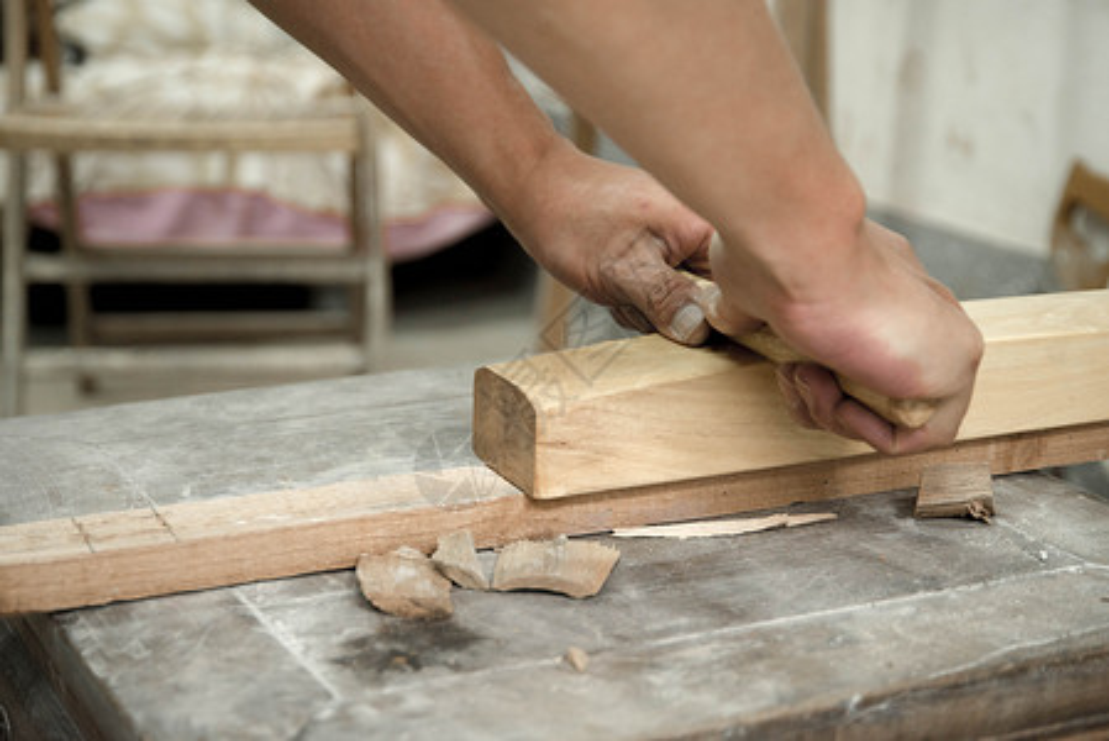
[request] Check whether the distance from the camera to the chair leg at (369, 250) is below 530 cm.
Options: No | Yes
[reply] Yes
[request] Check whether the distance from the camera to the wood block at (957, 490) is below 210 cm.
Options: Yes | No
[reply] Yes
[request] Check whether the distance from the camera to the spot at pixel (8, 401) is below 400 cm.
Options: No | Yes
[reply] Yes
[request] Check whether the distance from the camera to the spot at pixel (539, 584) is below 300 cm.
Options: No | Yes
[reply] Yes
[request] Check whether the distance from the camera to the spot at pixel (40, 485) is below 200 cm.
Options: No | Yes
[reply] Yes
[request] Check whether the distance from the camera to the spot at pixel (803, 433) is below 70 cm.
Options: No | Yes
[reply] No
